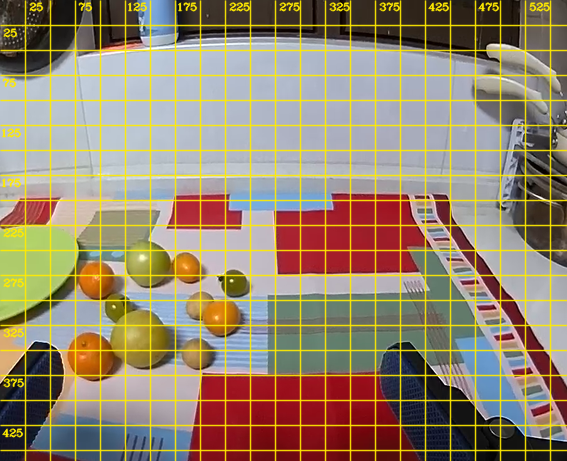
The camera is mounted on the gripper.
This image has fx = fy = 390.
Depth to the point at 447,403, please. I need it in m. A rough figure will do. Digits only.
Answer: 0.08
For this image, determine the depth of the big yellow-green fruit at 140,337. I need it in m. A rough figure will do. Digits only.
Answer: 0.29
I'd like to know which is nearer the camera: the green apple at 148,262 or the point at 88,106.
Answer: green apple at 148,262
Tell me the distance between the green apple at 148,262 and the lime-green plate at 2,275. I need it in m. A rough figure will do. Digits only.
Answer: 0.21
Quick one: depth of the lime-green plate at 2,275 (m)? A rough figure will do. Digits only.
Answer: 0.40
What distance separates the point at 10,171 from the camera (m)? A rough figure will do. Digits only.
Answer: 0.57
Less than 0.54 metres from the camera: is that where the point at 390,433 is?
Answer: yes
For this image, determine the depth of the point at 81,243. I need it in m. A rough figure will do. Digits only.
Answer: 0.49
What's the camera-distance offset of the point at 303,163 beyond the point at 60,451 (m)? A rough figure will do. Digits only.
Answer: 0.39
